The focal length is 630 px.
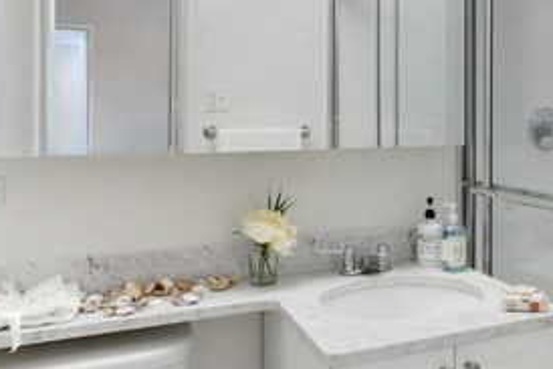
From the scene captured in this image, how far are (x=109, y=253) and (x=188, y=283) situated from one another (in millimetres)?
205

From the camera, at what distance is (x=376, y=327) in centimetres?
134

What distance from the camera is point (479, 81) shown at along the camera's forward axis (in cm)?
179

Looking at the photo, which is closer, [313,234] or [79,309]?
[79,309]

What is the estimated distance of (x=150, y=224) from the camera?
1706 millimetres

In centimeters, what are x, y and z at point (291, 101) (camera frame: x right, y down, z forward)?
(5, -22, 166)

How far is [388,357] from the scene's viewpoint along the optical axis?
4.15 feet

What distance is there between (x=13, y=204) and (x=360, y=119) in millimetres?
871

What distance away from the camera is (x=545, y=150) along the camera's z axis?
1.53 meters

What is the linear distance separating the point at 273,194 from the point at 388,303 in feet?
1.42

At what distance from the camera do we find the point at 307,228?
1810mm

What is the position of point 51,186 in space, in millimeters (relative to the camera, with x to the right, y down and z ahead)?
(-523, -1, 1643)

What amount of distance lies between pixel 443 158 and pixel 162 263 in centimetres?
87

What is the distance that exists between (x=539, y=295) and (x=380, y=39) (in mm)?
808

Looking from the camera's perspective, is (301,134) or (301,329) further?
(301,134)

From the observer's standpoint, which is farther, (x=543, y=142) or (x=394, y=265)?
(x=394, y=265)

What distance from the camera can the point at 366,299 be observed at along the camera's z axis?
5.57 feet

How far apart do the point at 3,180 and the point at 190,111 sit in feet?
1.48

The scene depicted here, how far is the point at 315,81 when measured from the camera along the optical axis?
5.49 ft

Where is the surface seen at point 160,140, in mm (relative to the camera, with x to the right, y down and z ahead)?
(-264, -110, 1573)

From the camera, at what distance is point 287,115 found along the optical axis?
5.44ft
